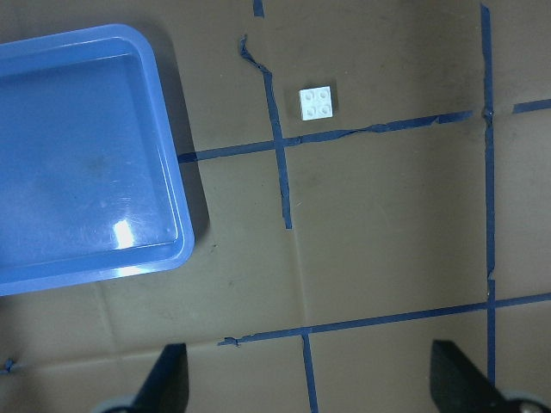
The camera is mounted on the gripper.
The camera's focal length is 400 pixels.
> Are the camera and the spot at pixel (265, 30) separated by more than 600 millimetres?
Nope.
> Compute the depth of the spot at pixel (502, 305) in camera coordinates.
About 506 millimetres from the camera.
> is the spot at pixel (332, 15) behind the spot at pixel (331, 286) depth-wise
Nope.
